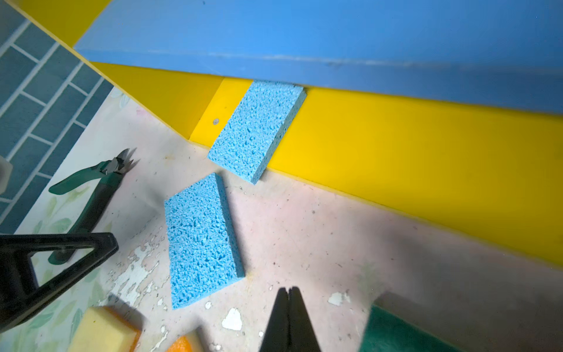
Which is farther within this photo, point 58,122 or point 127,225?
point 58,122

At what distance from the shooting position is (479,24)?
0.058 metres

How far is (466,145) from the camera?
16.8 centimetres

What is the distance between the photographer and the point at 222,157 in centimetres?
23.2

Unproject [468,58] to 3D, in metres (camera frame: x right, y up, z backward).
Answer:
(0.051, 0.033, -0.056)

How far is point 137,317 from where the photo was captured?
22.3 centimetres

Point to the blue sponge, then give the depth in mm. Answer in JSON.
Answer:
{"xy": [201, 240], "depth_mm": 214}

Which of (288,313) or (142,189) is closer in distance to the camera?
(288,313)

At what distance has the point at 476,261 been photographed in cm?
14.9

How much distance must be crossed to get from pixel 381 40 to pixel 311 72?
2.6 centimetres

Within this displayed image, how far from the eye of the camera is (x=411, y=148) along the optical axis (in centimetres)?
18.1

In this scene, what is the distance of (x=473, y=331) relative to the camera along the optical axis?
0.137 metres

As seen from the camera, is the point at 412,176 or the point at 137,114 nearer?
the point at 412,176

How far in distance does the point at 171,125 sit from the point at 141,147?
0.122m

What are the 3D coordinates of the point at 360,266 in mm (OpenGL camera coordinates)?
(64, -67, -172)

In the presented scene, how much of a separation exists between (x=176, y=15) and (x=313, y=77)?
110mm

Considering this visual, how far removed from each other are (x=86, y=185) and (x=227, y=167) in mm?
308

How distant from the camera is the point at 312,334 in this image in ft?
0.217
